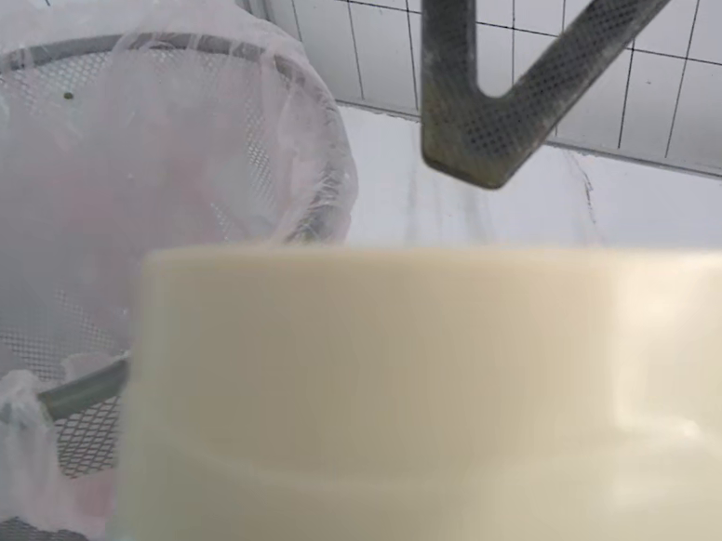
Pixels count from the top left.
Between point (35, 412) and point (584, 85), how far is it (centimetres)? Roughly is fine. Number only.
Answer:
18
Point (629, 182) or point (584, 85): which one is nearer the camera?
Answer:
point (584, 85)
Less than 41 centimeters from the camera: is that where point (625, 205) is? Yes or no?
Answer:
No
